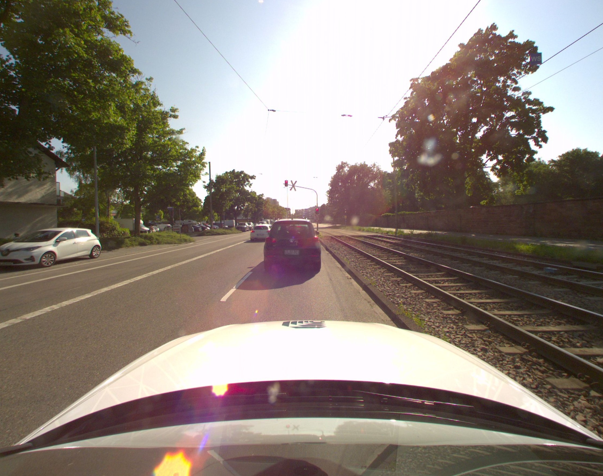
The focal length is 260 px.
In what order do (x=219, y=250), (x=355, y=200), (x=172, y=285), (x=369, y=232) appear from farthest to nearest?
(x=355, y=200) > (x=369, y=232) > (x=219, y=250) > (x=172, y=285)

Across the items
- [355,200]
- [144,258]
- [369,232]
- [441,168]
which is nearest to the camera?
[144,258]

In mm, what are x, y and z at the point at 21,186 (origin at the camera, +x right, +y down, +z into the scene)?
(-19966, -3691, 18311)

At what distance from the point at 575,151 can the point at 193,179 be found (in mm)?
81016

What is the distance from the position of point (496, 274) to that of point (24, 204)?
1044 inches

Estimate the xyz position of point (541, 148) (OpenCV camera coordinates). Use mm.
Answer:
(17242, -6418, 18606)

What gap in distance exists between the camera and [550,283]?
6257 millimetres

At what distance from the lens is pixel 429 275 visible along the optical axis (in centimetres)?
763

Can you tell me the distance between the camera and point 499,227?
1878 centimetres

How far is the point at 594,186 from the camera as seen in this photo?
5437 cm

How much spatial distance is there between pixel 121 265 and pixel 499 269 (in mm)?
13054

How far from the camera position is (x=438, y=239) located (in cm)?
1604

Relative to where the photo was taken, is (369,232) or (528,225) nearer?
(528,225)

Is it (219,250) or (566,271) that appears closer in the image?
(566,271)

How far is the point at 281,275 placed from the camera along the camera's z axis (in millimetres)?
7584

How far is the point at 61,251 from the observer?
444 inches

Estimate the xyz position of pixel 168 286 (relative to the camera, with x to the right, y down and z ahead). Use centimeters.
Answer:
(-328, 116, 651)

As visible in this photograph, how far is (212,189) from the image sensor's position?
4149 cm

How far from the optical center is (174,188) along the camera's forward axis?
23.2 metres

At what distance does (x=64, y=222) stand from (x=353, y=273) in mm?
25606

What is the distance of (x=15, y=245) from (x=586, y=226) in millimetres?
25625

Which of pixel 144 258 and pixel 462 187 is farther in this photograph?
pixel 462 187

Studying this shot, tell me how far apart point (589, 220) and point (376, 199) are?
55.6 m
